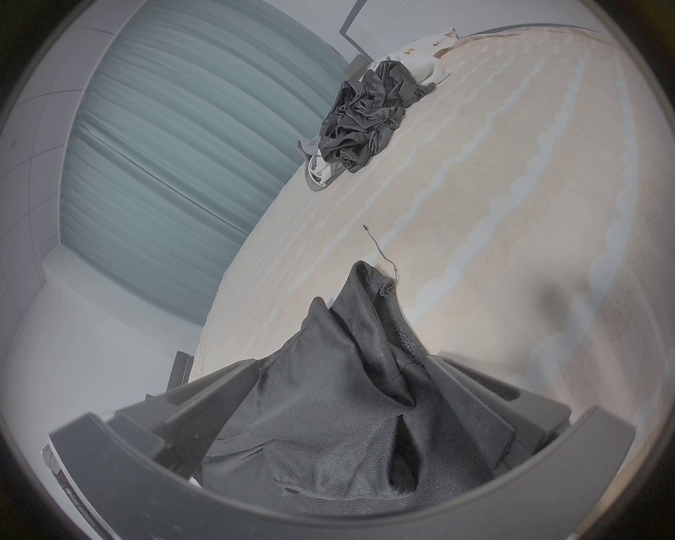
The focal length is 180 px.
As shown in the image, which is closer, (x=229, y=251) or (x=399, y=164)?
(x=399, y=164)

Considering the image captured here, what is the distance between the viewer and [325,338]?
0.470 feet

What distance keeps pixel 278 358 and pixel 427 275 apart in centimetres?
16.9

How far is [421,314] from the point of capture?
0.115 metres

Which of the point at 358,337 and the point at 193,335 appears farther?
the point at 193,335

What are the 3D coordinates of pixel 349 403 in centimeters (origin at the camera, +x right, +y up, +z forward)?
(0.8, -8.1, 9.7)

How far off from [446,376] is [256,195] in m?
1.713

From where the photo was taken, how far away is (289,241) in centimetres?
39.5

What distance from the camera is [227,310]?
589mm

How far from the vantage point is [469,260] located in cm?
10.5

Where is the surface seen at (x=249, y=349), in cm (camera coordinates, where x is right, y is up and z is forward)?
(-15.4, -13.8, 28.7)

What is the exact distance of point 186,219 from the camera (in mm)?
1362

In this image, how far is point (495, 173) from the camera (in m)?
0.109

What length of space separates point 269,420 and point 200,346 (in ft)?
3.344

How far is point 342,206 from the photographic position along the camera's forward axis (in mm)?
282

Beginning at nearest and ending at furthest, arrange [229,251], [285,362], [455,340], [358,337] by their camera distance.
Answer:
[455,340] < [358,337] < [285,362] < [229,251]

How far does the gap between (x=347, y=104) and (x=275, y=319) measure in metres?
0.459

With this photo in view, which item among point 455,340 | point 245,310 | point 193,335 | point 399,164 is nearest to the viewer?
point 455,340

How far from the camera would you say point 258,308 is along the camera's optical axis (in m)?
0.340

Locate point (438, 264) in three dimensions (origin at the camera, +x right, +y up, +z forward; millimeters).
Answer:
(73, 4, 122)

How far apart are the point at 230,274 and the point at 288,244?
88.3cm

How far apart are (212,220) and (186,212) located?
266 mm

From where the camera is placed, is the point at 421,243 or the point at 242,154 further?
the point at 242,154
